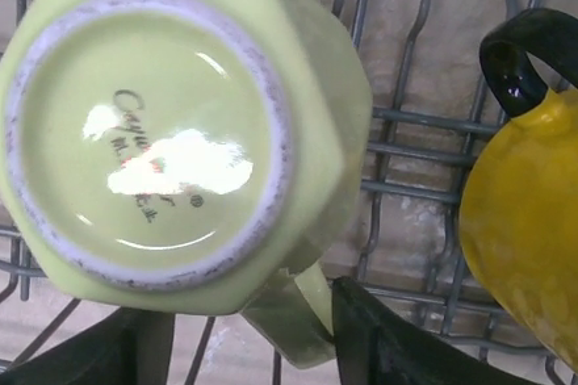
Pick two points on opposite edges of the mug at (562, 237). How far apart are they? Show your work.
True size ~ 9.1 cm
Edge pixels: (562, 13), (562, 359)
Size in the image = 359 - 13 = 346 px
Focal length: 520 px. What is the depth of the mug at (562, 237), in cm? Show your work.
Depth = focal length * true size / size in the image = 520 * 9.1 / 346 = 13.7 cm
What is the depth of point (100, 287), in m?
0.091
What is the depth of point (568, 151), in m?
0.140
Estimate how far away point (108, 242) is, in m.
0.088
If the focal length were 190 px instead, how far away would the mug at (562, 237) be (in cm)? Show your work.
Depth = focal length * true size / size in the image = 190 * 9.1 / 346 = 5.0 cm
